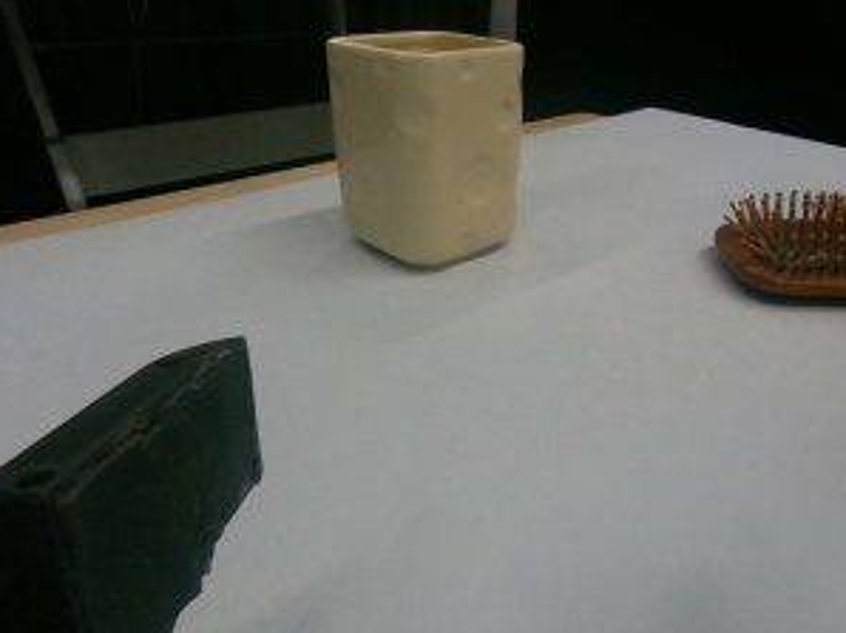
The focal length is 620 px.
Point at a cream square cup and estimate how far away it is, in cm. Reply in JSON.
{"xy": [424, 83], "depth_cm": 28.4}
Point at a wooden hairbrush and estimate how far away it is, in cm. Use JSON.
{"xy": [836, 245], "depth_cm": 32.0}
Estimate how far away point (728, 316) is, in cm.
30.5
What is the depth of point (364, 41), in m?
0.323
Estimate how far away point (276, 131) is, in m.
1.727
